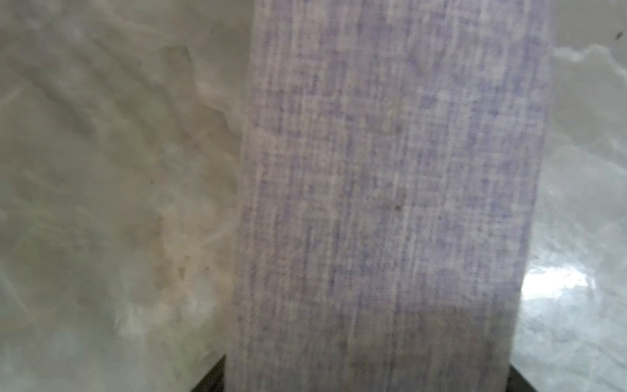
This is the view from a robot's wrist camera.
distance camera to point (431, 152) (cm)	6.2
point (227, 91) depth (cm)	9.3
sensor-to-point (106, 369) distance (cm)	11.6
